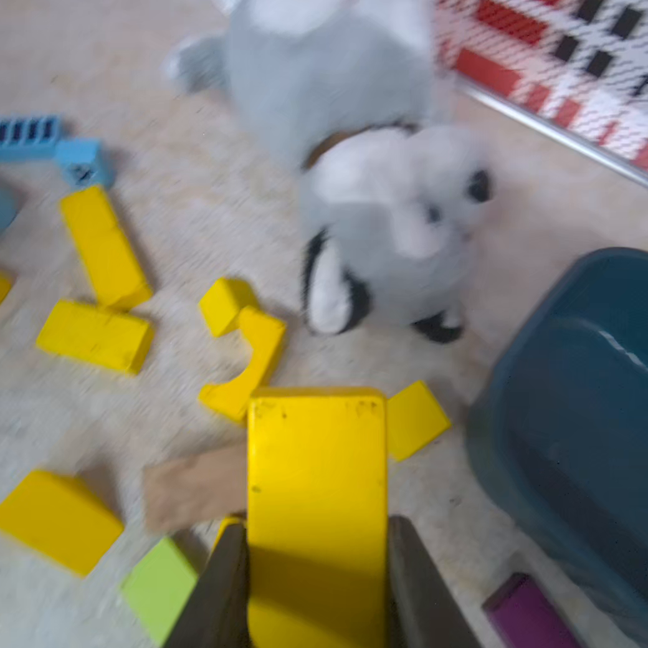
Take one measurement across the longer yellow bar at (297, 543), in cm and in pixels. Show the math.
Real size ≈ 2.7 cm
Edges: (248, 543), (385, 543)
Size in pixels = 385 − 248 = 137 px
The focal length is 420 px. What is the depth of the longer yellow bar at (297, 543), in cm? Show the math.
Depth = focal length × real size / size in pixels = 420 × 2.7 / 137 = 8.3 cm
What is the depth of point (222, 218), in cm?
31.3
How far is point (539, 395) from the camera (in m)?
0.264
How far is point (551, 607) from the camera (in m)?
0.211
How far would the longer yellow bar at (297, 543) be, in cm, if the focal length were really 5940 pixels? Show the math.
Depth = focal length × real size / size in pixels = 5940 × 2.7 / 137 = 117.1 cm
